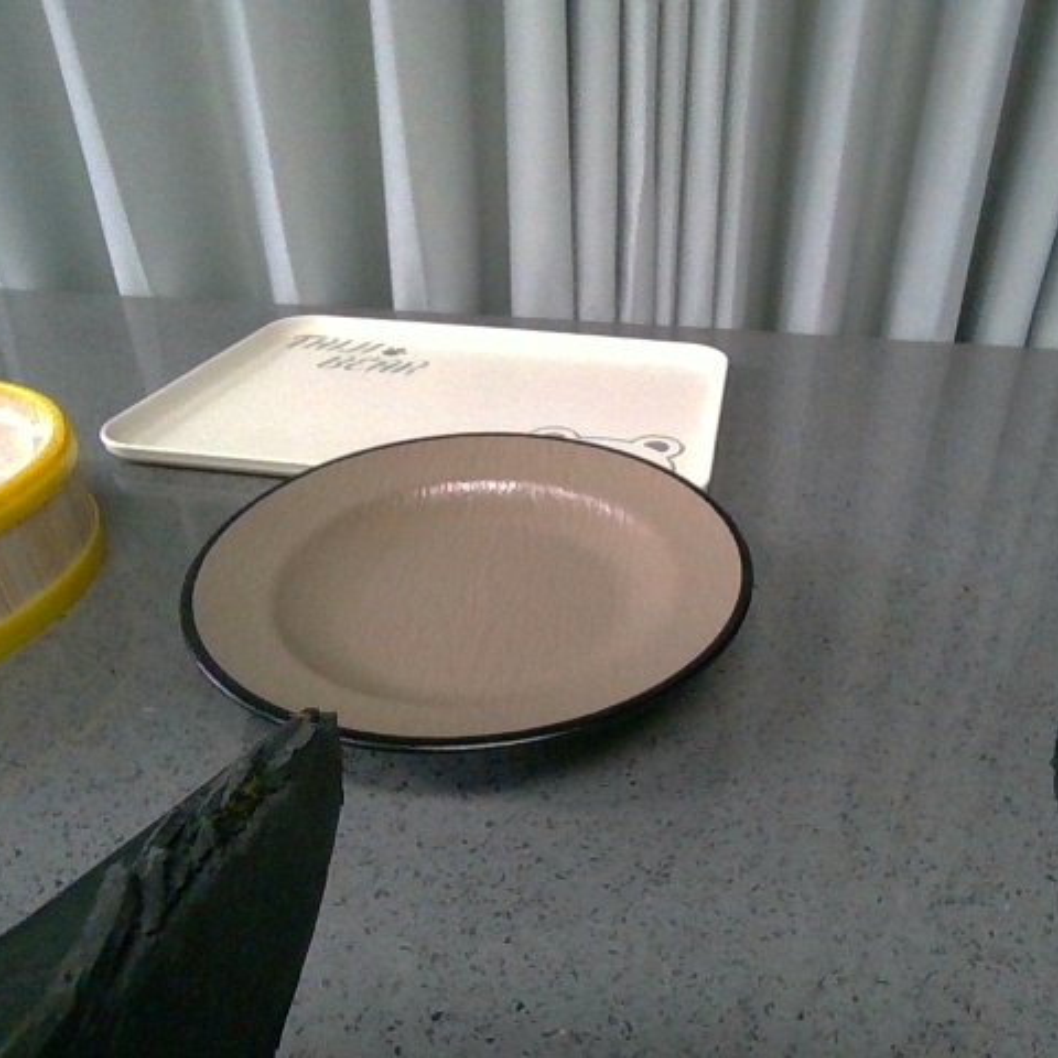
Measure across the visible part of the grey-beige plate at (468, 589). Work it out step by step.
True size: about 21.2 cm
Edge pixels: (184, 591), (750, 591)
Size in the image = 750 - 184 = 566 px
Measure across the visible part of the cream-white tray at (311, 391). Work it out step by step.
True size: about 38.4 cm
Edge pixels: (158, 391), (720, 405)
Size in the image = sqrt((720 - 158)^2 + (405 - 391)^2) = 562 px
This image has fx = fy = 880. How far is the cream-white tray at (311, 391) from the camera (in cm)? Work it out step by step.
Distance = focal length * true size / size in the image = 880 * 38.4 / 562 = 60.1 cm
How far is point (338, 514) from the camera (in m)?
0.397
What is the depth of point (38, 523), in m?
0.373
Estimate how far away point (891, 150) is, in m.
0.714
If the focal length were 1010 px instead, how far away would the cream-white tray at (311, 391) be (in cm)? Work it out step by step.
Distance = focal length * true size / size in the image = 1010 * 38.4 / 562 = 69.0 cm
